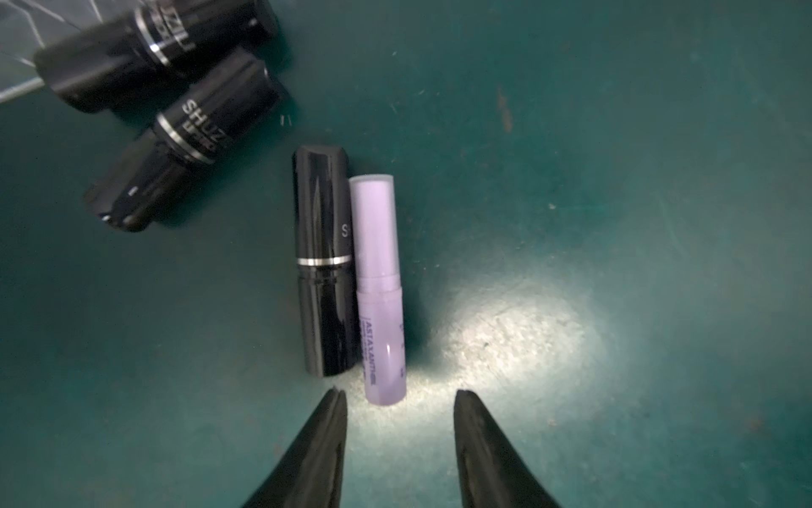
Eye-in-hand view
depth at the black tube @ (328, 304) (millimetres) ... 103
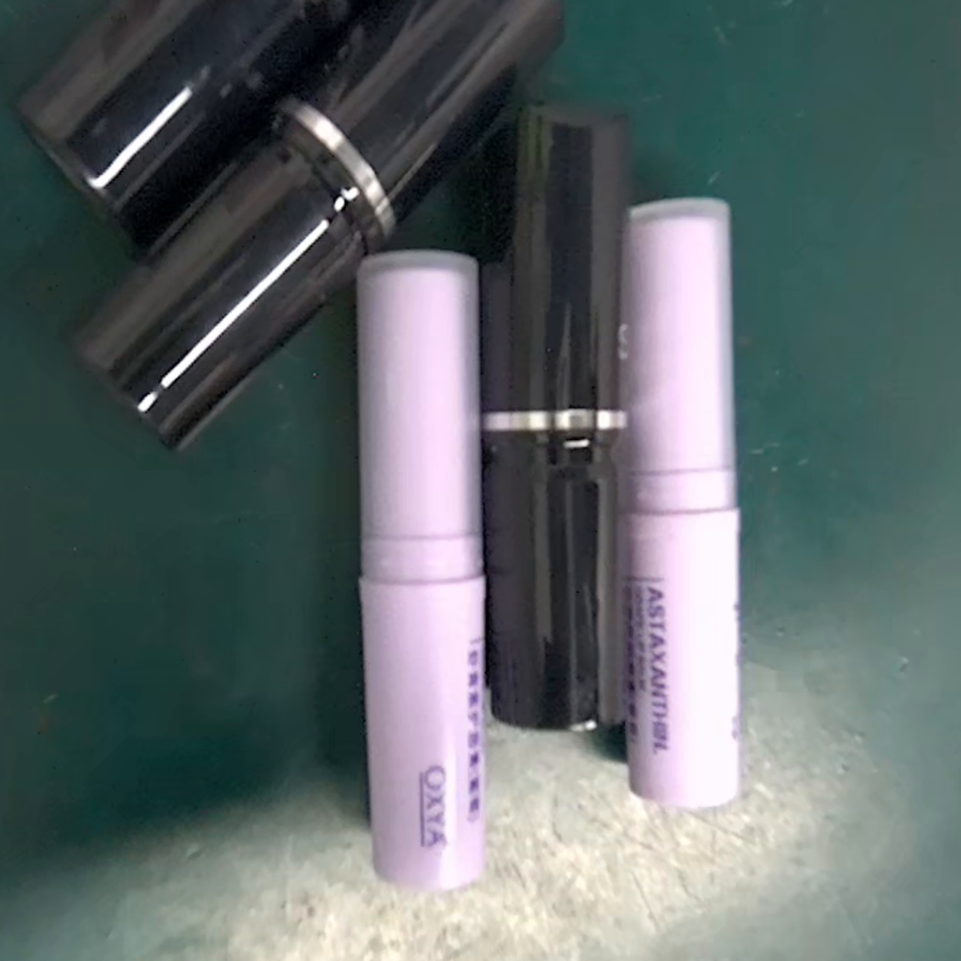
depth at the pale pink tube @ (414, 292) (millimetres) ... 121
